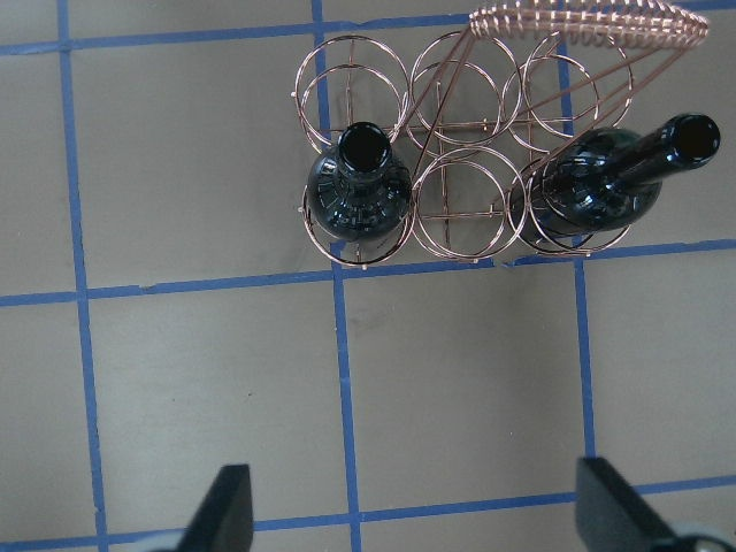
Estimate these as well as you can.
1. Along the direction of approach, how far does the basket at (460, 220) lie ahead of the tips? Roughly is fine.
37cm.
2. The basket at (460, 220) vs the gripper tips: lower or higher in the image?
Higher.
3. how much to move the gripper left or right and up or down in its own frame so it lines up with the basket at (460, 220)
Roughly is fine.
Right by 7cm and up by 8cm.
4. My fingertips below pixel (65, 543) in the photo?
No.
